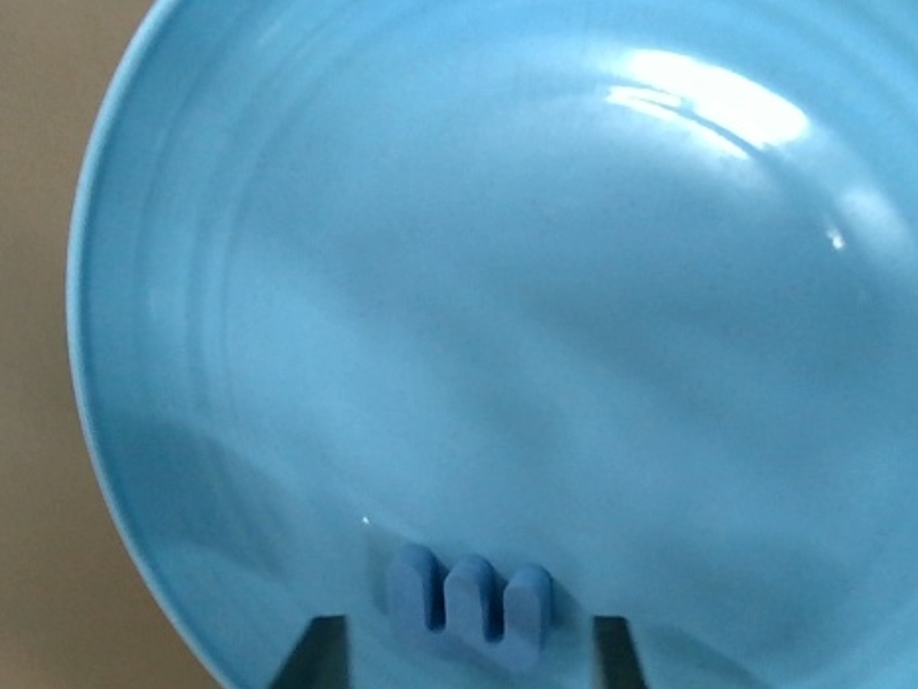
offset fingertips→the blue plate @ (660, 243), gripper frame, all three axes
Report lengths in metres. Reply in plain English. About 0.036 m to the right, 0.086 m up and 0.021 m back.
